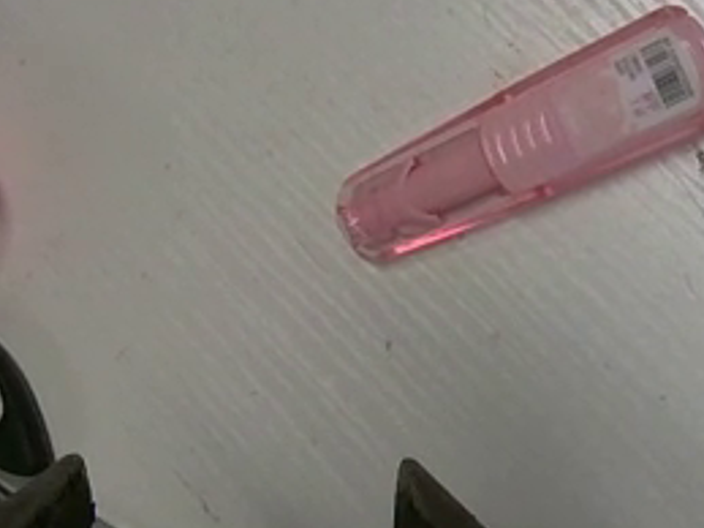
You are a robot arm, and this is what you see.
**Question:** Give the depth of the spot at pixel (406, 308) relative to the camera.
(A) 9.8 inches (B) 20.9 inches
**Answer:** (A) 9.8 inches

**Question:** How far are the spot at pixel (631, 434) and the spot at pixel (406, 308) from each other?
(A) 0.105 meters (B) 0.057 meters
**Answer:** (B) 0.057 meters

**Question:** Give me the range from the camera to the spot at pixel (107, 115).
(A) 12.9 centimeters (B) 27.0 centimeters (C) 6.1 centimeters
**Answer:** (B) 27.0 centimeters

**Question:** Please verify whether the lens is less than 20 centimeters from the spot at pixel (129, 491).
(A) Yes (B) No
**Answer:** (B) No

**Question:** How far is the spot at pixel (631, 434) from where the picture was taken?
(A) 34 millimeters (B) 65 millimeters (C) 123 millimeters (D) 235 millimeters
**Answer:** (D) 235 millimeters

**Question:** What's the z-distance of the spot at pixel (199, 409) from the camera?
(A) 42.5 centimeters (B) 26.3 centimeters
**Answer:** (B) 26.3 centimeters

